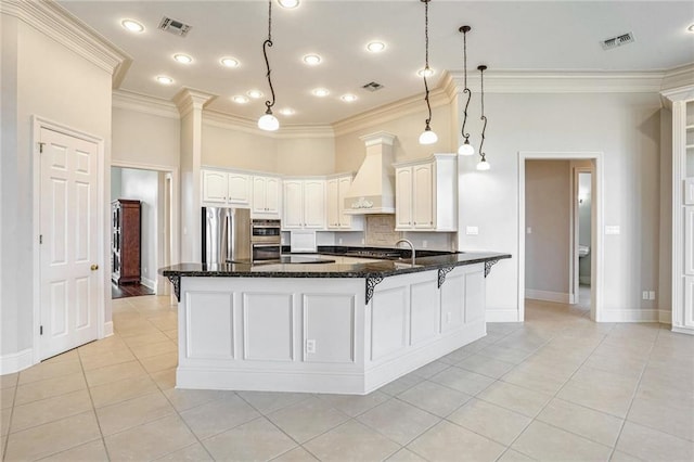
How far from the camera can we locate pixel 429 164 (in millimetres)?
5168

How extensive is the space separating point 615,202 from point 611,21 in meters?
2.35

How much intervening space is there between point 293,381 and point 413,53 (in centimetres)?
387

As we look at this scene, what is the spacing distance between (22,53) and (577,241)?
767 cm

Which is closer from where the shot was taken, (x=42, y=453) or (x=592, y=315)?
(x=42, y=453)

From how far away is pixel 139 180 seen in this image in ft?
27.8

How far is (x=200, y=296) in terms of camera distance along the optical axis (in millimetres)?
2850

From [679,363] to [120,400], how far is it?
487cm

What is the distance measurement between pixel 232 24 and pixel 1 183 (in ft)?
8.63

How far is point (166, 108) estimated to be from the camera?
5977mm

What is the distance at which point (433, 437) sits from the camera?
7.15ft

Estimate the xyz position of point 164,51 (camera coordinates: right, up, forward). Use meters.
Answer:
(-2.21, 2.17, 4.31)

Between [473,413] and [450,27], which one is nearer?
[473,413]

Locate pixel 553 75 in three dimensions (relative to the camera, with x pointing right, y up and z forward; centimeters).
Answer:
(278, 210, 481)

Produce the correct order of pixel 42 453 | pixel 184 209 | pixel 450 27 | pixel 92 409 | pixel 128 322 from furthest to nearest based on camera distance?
pixel 184 209 > pixel 128 322 > pixel 450 27 > pixel 92 409 > pixel 42 453

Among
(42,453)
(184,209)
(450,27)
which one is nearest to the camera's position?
(42,453)

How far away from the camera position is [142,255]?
850 centimetres

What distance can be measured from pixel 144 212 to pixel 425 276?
7.46m

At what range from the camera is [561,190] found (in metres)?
6.15

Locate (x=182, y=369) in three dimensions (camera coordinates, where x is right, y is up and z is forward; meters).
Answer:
(-1.32, -1.11, 2.86)

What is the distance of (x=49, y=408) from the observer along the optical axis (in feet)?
8.33

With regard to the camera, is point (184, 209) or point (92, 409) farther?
point (184, 209)

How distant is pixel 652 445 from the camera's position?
2.12 m
